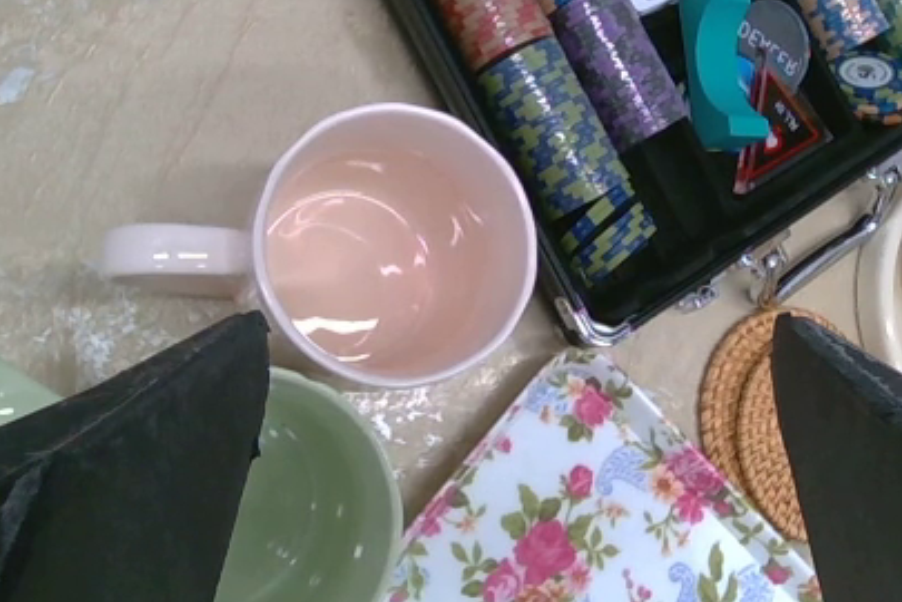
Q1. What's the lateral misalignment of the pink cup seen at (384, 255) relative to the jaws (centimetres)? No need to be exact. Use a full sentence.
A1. To be in line with the pink cup seen at (384, 255), the fingertips should slide 6 cm left.

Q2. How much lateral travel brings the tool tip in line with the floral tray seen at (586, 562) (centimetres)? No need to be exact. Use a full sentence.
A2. Measured sideways from the fingers, the position of the floral tray seen at (586, 562) is 2 cm right.

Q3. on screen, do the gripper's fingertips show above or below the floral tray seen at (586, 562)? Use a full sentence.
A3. The gripper's fingertips appear above the floral tray seen at (586, 562) in the image.

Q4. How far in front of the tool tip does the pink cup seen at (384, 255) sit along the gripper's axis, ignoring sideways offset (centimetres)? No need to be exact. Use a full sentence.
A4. To be level with the pink cup seen at (384, 255), the gripper must still advance 13 cm.

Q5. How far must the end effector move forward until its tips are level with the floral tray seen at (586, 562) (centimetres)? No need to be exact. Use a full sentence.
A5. For the fingertips to be even with the floral tray seen at (586, 562), the arm must advance 4 cm.

